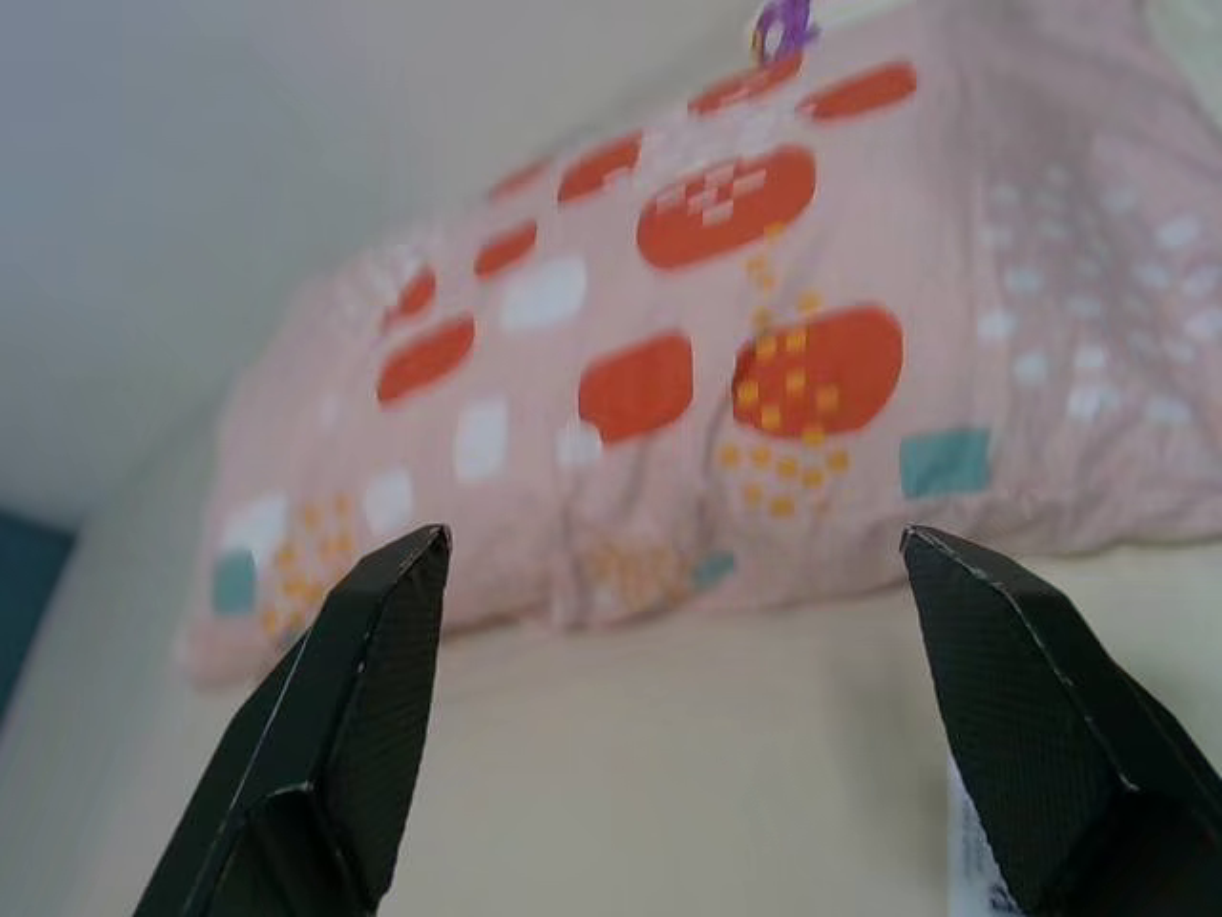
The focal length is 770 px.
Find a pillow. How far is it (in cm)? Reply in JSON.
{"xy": [650, 381], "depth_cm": 36.1}
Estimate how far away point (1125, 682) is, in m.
0.07
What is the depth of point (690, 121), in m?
0.45
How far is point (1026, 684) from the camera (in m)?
0.08
